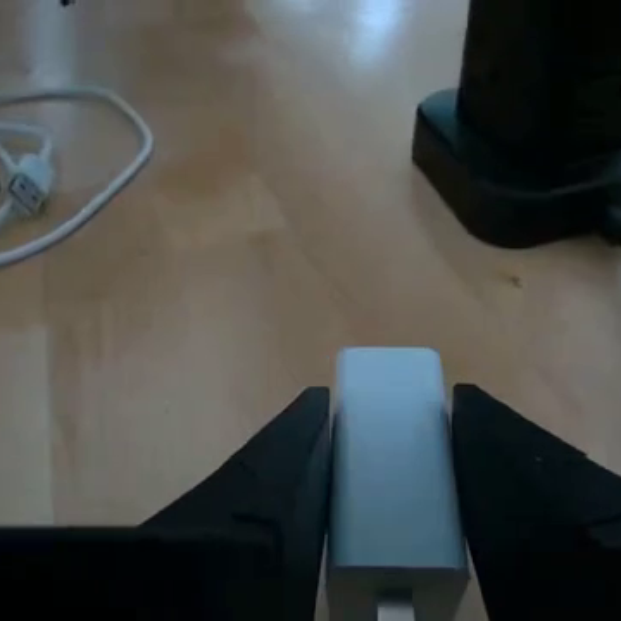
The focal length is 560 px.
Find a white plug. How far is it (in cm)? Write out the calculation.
Location: (31, 175)
Endpoints: (12, 177), (49, 194)
Apparent size = sqrt((49 - 12)^2 + (194 - 177)^2) = 41 px
True size: about 1.5 cm
Depth = focal length * true size / apparent size = 560 * 1.5 / 41 = 20.5 cm
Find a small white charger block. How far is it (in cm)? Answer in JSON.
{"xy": [395, 537], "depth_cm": 8.1}
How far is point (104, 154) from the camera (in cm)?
24.8
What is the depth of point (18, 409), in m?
0.154
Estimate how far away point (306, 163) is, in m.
0.235
